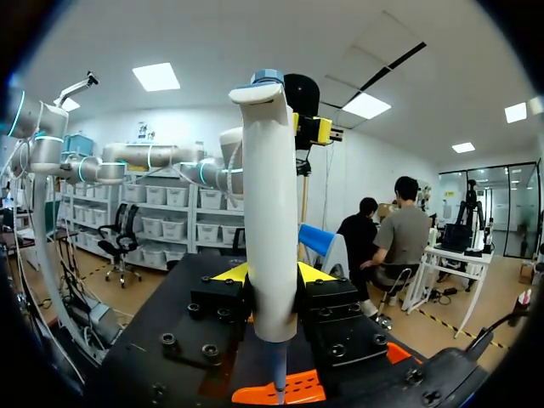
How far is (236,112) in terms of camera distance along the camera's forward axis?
2691 mm

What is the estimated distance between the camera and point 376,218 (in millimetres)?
3153

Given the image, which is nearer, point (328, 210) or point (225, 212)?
point (225, 212)

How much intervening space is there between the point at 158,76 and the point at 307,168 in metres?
2.422

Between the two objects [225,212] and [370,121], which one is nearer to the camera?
[225,212]

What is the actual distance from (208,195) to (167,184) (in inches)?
33.78

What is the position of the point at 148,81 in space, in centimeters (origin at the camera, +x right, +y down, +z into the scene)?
(-173.0, -160.6, 156.6)

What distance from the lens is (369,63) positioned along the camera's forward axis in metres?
1.308

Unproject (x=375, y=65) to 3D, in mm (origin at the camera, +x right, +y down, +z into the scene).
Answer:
(1081, -1449, 1314)

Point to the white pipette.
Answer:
(269,212)

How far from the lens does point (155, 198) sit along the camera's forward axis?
1.957m

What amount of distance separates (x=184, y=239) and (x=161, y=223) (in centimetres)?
37.6

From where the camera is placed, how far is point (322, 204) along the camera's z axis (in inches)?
116.84

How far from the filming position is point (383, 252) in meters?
1.192

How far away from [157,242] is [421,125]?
4.880 m

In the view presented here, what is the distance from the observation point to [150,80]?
1564 millimetres

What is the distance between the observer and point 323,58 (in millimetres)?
1404

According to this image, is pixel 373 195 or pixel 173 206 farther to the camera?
pixel 373 195
